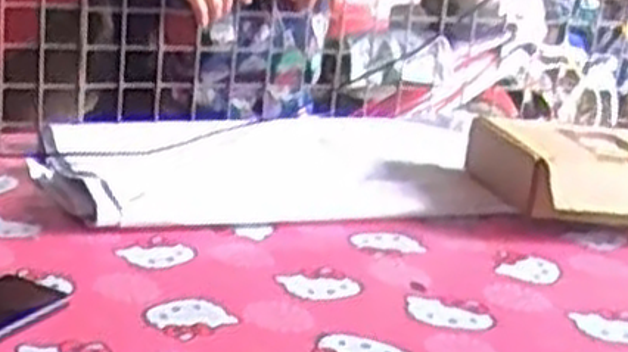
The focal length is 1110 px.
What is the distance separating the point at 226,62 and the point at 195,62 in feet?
0.20

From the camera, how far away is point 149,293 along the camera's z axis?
1.01 m

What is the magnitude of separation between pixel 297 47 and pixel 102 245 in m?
0.67

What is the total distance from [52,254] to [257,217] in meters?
0.25

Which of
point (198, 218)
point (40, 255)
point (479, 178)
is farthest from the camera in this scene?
point (479, 178)

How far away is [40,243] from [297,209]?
31.2cm

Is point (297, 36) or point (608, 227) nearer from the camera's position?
point (608, 227)

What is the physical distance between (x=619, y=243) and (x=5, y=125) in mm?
803

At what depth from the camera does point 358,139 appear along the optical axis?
1.52 m

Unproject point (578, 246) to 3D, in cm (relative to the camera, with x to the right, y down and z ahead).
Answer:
(29.4, 8.0, 128.6)

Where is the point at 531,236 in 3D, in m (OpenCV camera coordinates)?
(0.242, 0.068, 1.282)

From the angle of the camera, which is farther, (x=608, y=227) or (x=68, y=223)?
(x=608, y=227)

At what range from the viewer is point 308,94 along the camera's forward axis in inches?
68.52

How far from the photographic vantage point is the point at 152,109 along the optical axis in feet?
5.22

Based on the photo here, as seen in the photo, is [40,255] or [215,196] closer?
[40,255]

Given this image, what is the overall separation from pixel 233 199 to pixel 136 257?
19.6 cm

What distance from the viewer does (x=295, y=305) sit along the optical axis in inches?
39.89

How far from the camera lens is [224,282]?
41.70 inches

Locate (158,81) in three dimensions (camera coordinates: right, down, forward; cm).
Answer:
(-22.2, -13.5, 158.4)

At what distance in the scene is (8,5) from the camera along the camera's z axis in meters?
1.46

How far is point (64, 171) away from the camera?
1289 millimetres

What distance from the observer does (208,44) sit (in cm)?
160.3

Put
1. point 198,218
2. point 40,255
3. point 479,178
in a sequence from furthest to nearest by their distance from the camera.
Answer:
point 479,178 → point 198,218 → point 40,255
